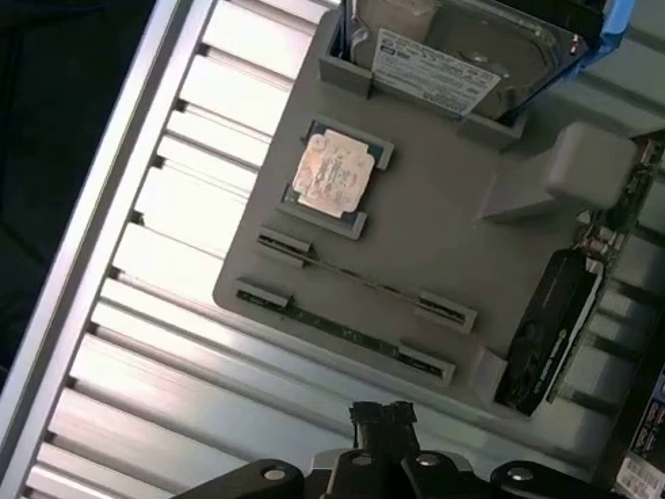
Operator: For pixel [278, 35] and pixel [348, 14], whose distance to the camera is larger?
Options: pixel [278, 35] | pixel [348, 14]
Robot: pixel [278, 35]
Operator: For pixel [495, 129] and pixel [22, 181], whose distance to the camera is larger?
Options: pixel [22, 181] | pixel [495, 129]
Robot: pixel [22, 181]
Operator: What is the depth value of pixel [458, 303]?
Options: 24.0 inches | 13.5 inches
Robot: 13.5 inches
Operator: Say the depth of pixel [431, 102].
Options: 21.7 inches | 4.4 inches | 7.5 inches | 12.7 inches
Robot: 12.7 inches
Operator: What's the camera's distance to pixel [243, 137]?
Options: 22.8 inches | 14.0 inches | 37.0 inches | 59.9 inches
Robot: 14.0 inches
Operator: In the actual world, pixel [431, 102] is how far from pixel [458, 303]?
Options: 9.2 inches | 2.7 inches | 5.0 inches
Robot: 5.0 inches
